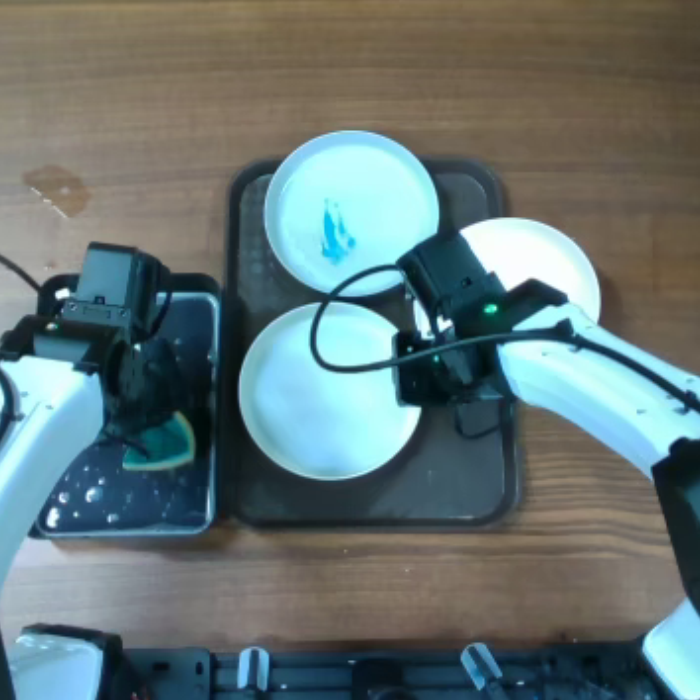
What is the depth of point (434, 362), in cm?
79.4
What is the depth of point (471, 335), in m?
0.66
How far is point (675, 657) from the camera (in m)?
0.64
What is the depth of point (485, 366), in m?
0.65
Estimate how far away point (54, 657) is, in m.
0.61
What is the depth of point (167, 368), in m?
0.78
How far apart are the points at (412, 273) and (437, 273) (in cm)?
3.7
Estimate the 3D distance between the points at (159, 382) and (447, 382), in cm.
25.0
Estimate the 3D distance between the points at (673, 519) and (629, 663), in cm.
31.6
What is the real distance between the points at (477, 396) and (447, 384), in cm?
4.4
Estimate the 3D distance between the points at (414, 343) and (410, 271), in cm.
9.9
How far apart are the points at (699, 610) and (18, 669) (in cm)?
40.3
